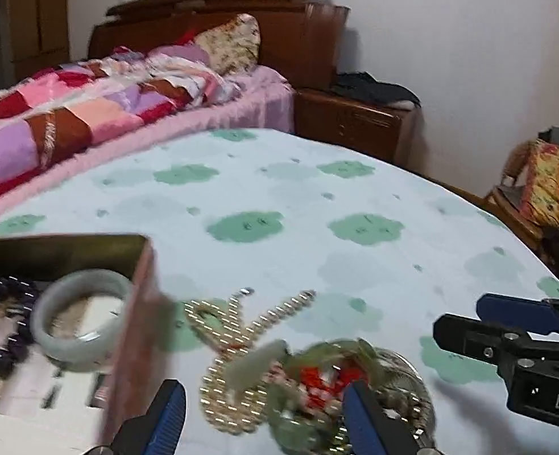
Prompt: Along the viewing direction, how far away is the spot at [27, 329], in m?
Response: 0.170 m

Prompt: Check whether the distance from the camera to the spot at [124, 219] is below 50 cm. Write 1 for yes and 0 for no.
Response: 1

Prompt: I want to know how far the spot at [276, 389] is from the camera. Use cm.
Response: 15.4 cm

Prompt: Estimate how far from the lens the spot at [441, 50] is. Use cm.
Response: 149.2 cm

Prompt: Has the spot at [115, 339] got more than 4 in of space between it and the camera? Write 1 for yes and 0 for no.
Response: 1

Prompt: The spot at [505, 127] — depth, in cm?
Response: 148.8 cm

